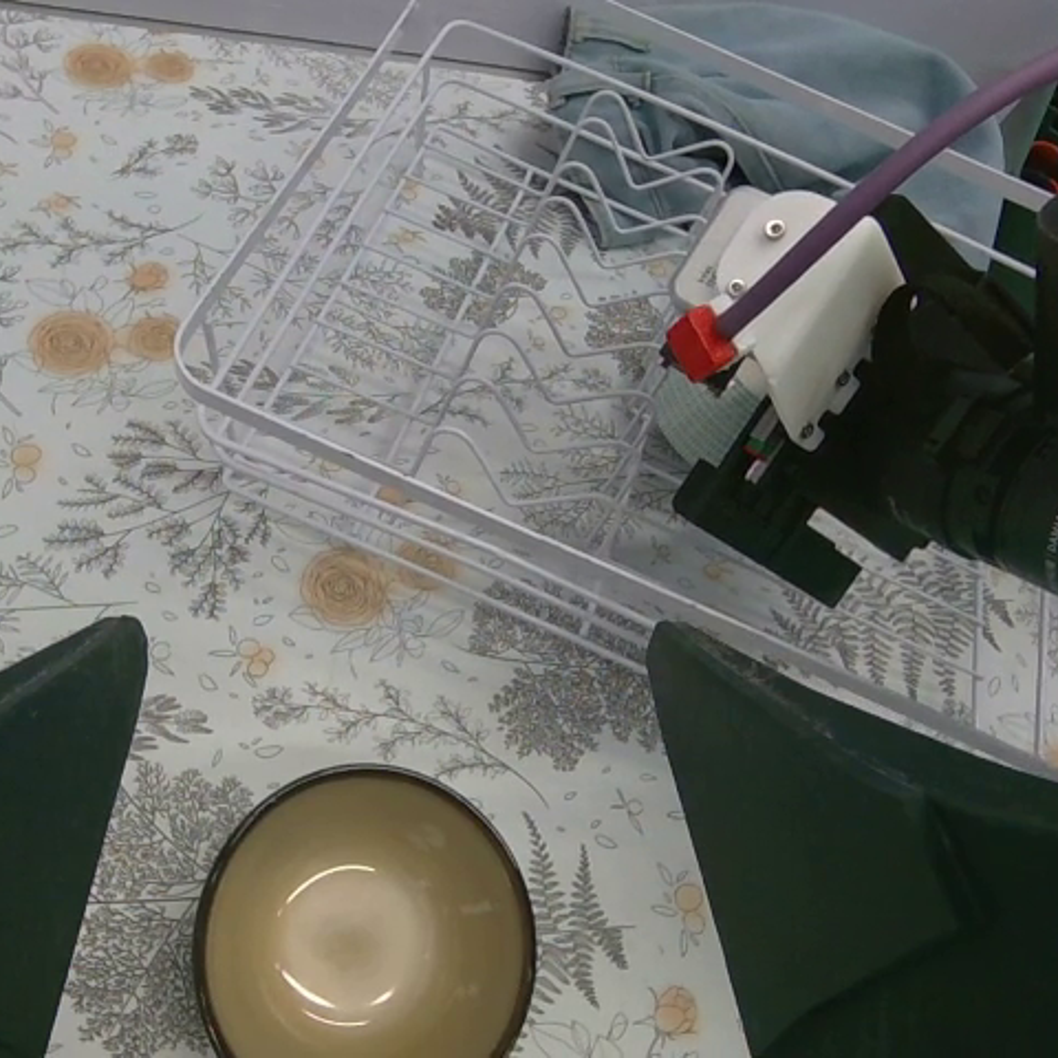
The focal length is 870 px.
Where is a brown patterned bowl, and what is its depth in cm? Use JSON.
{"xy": [364, 915], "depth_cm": 33.5}
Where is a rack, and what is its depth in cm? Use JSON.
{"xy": [437, 384], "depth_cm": 45.2}
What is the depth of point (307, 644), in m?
0.378
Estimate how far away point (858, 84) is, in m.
0.508
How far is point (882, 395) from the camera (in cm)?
28.8
